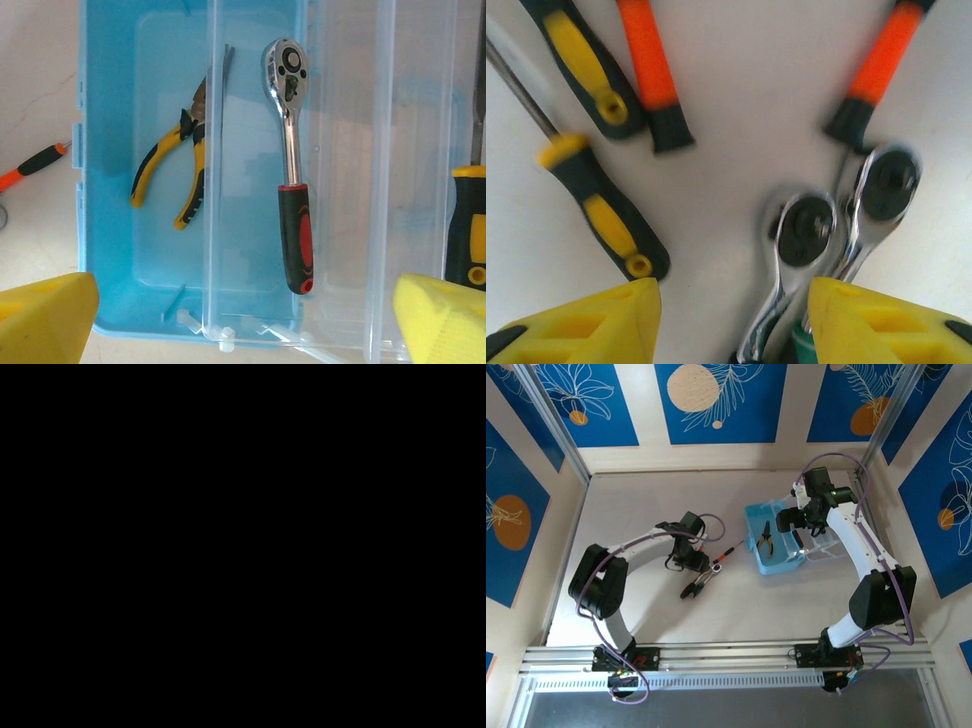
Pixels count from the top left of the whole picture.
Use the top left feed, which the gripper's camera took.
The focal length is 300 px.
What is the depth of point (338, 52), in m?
0.25
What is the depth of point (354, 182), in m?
0.26
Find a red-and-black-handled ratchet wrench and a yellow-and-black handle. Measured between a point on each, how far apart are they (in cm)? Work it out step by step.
Red-and-black-handled ratchet wrench: pixel (293, 167), depth ~ 17.3 cm
Yellow-and-black handle: pixel (467, 228), depth ~ 14.0 cm
Offset across the image ~ 8.3 cm
Depth offset = 17.3 - 14.0 = 3.3 cm
Distance = sqrt(offset across the image**2 + depth offset**2) = sqrt(8.3**2 + 3.3**2) = 8.9 cm
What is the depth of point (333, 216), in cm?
25.9
